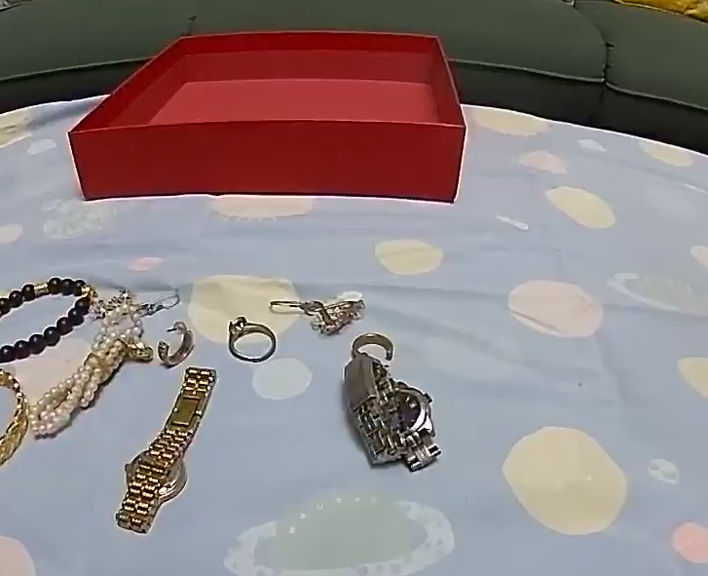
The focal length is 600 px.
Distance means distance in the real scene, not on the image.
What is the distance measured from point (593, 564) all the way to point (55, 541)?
0.19 metres

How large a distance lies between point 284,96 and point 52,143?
202 mm

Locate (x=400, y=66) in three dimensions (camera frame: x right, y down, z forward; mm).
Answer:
(41, -203, 520)

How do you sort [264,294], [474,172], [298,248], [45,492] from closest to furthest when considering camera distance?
[45,492] → [264,294] → [298,248] → [474,172]

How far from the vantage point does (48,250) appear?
32.3cm

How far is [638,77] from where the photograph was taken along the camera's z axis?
0.90 m

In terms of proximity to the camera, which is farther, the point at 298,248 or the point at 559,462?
the point at 298,248

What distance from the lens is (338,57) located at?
518 mm

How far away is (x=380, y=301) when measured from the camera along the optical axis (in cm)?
28.0

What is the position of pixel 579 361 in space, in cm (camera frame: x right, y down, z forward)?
(10.0, 2.9, 25.1)

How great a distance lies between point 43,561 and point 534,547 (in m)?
0.17

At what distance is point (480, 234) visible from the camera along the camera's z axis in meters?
0.33

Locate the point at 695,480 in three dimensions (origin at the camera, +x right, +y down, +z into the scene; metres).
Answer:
(0.136, 0.069, 0.200)

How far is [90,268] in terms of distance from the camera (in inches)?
12.02

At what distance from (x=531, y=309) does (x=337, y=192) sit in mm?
139

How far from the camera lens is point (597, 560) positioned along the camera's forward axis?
0.569 feet

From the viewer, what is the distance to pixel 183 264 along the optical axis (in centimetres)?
30.3

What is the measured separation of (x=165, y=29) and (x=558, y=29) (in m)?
0.67

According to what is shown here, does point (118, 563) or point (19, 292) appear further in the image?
point (19, 292)

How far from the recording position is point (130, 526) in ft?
0.60

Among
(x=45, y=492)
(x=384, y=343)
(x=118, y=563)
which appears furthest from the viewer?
(x=384, y=343)

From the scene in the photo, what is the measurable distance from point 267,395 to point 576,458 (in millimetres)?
123

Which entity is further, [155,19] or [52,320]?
[155,19]
